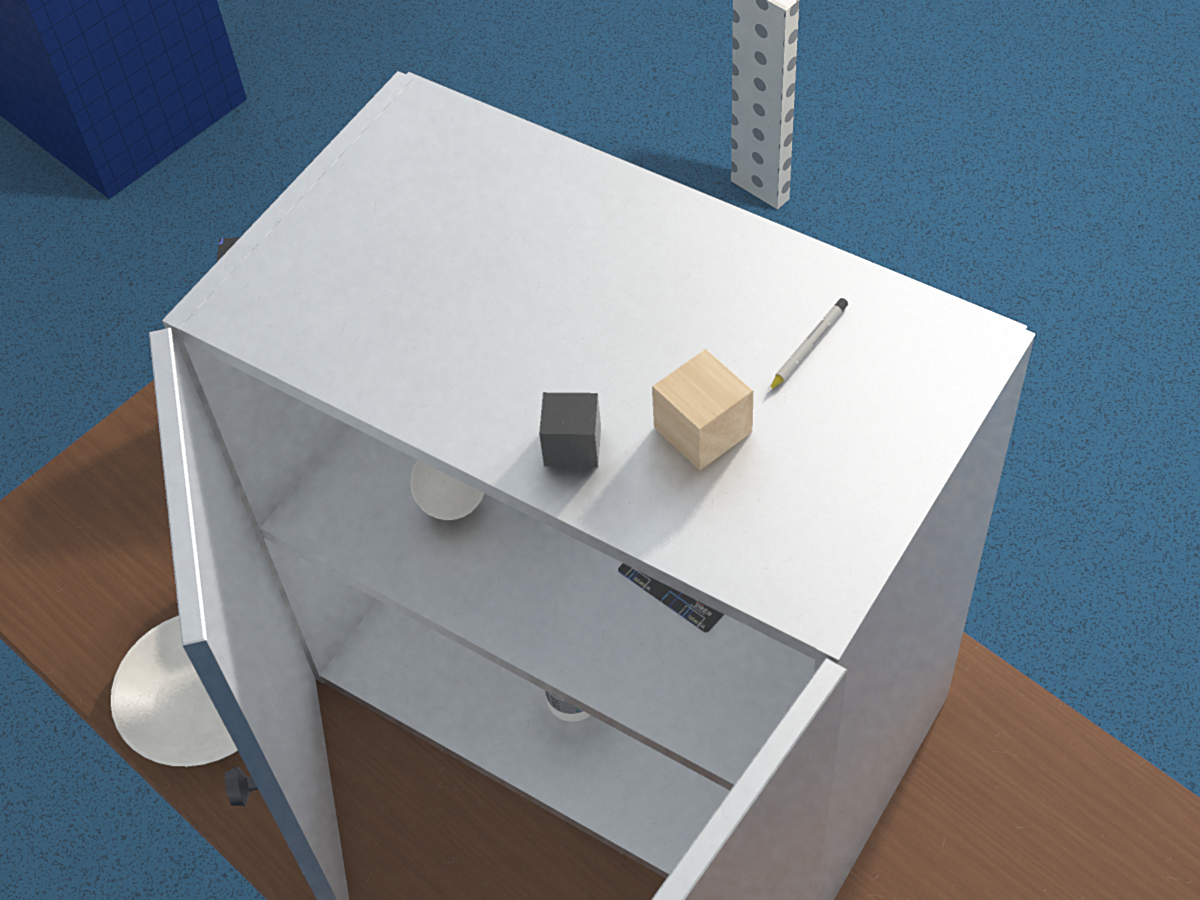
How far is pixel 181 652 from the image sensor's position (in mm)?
1563

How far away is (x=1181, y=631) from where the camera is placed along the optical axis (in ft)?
8.370

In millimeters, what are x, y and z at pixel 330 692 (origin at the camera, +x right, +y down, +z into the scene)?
(-239, 215, 1540)

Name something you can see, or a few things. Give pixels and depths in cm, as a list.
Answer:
- block (570, 429): 102.6 cm

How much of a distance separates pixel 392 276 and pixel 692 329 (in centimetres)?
20.4

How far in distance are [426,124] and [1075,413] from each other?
70.81 inches

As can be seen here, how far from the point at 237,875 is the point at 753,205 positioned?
4.741 feet

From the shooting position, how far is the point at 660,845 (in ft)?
4.677

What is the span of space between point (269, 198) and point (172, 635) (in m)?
1.719

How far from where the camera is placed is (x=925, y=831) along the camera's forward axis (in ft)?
4.713

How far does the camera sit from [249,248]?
1.168 metres

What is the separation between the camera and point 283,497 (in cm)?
134.4

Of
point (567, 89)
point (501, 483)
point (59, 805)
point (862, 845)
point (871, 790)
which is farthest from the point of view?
point (567, 89)

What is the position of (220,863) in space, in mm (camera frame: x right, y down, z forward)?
(-531, 578, 2428)

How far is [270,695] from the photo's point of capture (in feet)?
4.008

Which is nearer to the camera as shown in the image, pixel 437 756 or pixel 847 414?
pixel 847 414

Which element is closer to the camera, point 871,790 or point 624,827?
point 871,790

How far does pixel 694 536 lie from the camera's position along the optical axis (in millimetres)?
1020
